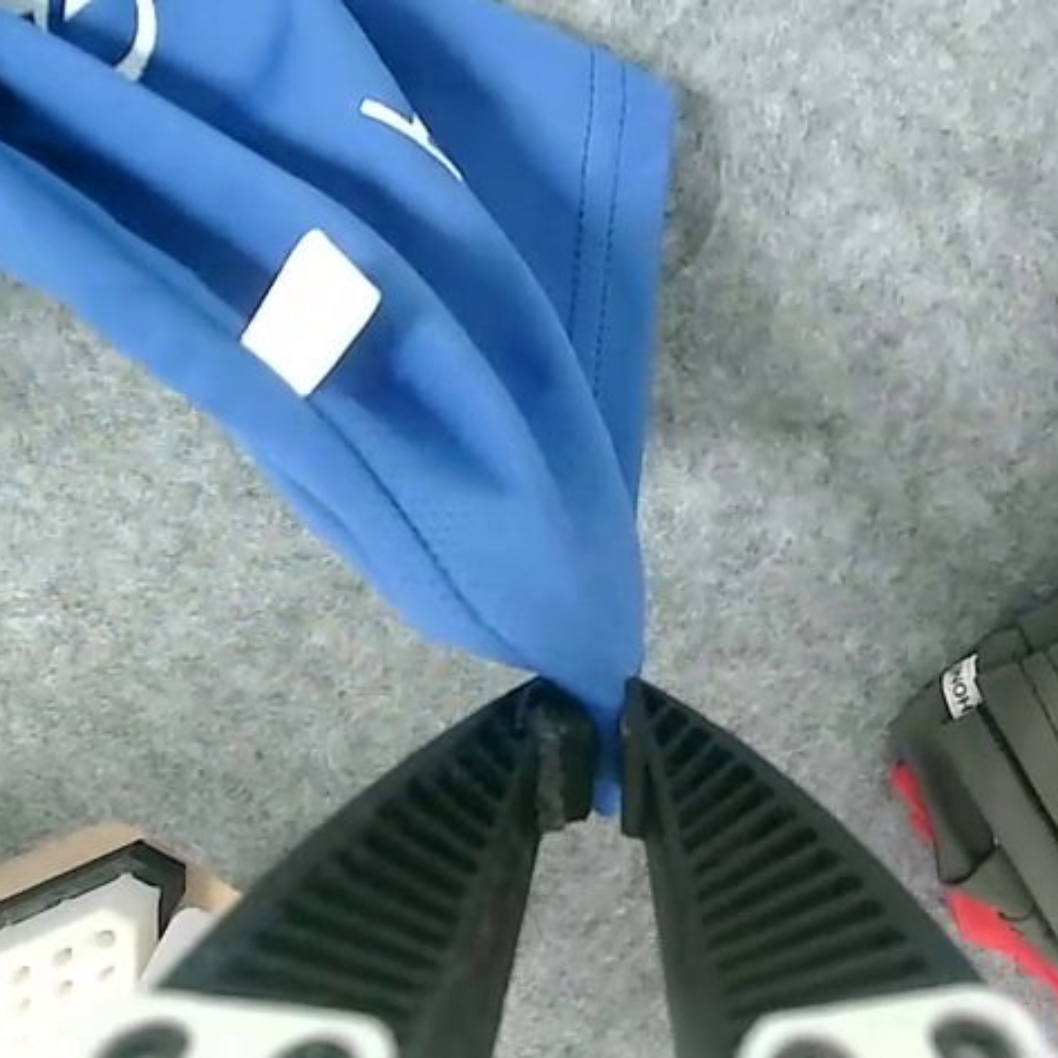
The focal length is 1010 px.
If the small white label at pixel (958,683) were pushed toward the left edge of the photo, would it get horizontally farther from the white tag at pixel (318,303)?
no
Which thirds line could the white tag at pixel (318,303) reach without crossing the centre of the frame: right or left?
left
